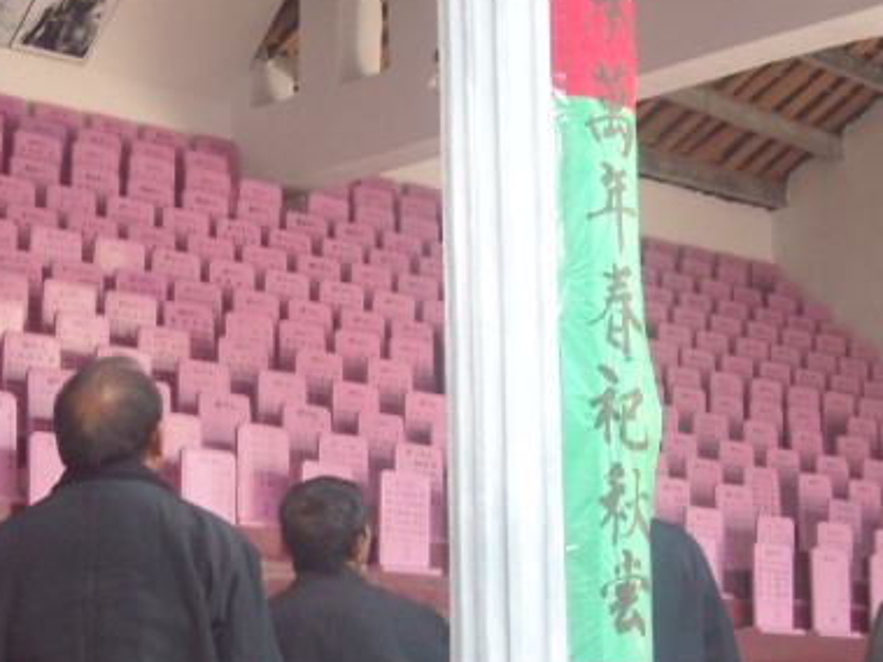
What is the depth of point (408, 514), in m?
6.979
